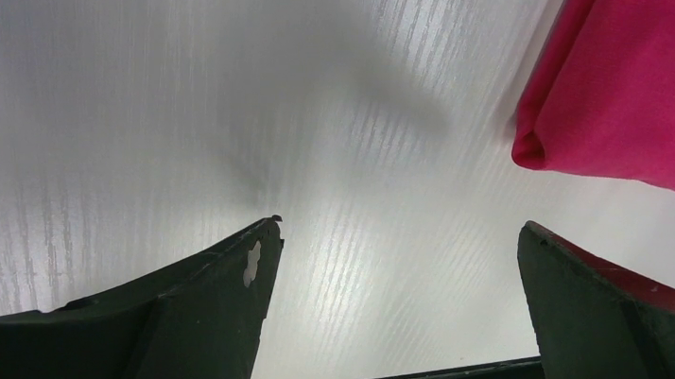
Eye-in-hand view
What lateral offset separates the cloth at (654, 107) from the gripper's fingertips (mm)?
Measured left/right from the fingertips, the cloth at (654, 107) sits 100 millimeters to the right.

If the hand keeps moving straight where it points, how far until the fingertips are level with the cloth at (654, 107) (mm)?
The fingertips would draw even with the cloth at (654, 107) after a forward move of 41 millimeters.

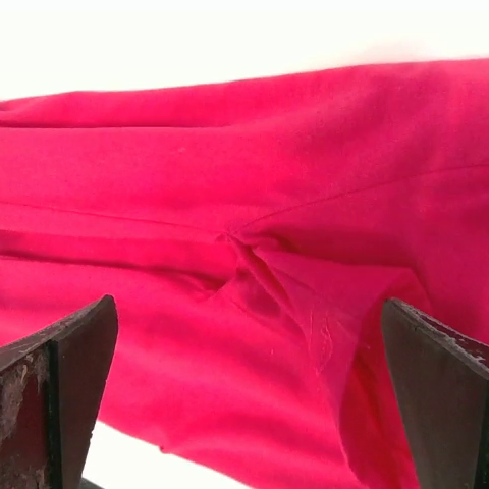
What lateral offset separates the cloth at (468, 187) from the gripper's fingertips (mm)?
Measured left/right from the fingertips, the cloth at (468, 187) sits 86 millimeters to the right.

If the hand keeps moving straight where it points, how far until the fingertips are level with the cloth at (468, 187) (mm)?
The fingertips would draw even with the cloth at (468, 187) after a forward move of 49 millimeters.

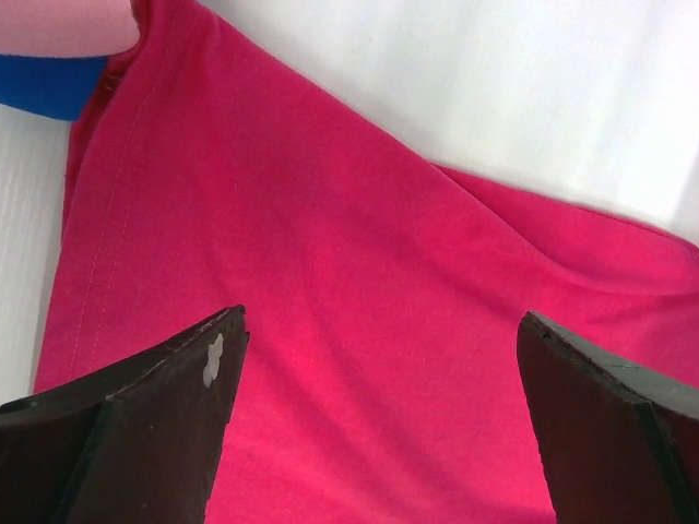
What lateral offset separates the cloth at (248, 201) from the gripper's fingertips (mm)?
Measured left/right from the fingertips, the cloth at (248, 201) sits 56 millimeters to the left.

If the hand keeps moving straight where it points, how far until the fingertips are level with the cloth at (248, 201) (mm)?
The fingertips would draw even with the cloth at (248, 201) after a forward move of 70 millimeters.

